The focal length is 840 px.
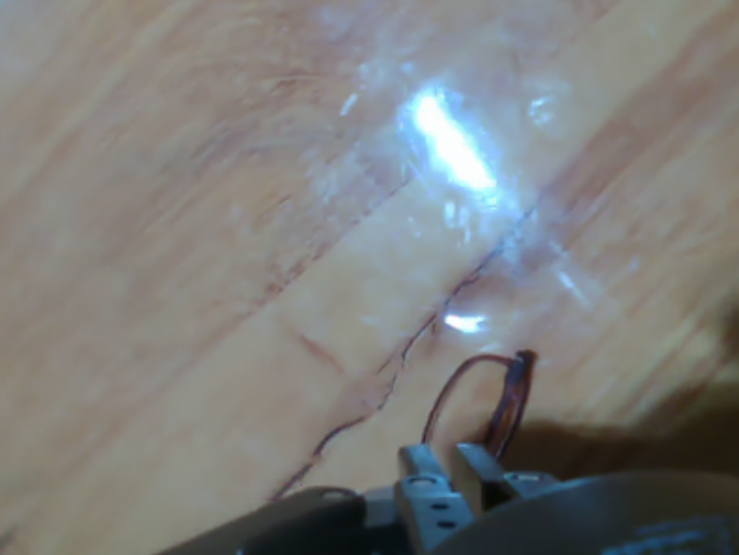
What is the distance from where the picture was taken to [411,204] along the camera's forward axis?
0.299m

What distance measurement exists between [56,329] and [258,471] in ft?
0.330

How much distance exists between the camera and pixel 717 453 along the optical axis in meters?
0.280

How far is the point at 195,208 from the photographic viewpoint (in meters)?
0.318

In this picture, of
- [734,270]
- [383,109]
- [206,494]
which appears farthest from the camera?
[206,494]

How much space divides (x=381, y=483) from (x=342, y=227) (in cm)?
9.3

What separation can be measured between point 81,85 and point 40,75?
19mm

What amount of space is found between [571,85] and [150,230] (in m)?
0.162

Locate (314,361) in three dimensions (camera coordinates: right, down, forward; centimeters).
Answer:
(-2.0, 3.1, 31.0)

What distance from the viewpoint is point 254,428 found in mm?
316

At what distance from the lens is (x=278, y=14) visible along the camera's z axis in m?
0.307

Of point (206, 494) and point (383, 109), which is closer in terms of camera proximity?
point (383, 109)

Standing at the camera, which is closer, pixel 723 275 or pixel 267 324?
pixel 723 275

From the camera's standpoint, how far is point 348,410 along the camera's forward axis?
0.307 m

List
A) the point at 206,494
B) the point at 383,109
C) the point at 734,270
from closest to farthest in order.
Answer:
the point at 734,270
the point at 383,109
the point at 206,494

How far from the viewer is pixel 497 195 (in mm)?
292

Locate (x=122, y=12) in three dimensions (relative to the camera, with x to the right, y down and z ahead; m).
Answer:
(-0.096, -0.103, 0.321)

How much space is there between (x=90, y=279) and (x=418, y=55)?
0.154 metres

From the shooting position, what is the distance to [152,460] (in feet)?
1.069

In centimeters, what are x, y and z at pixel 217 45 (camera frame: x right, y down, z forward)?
(-5.7, -8.7, 31.2)

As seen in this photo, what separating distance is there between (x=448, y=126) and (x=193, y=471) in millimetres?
161

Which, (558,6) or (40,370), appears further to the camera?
(40,370)

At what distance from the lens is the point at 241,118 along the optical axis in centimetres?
31.2
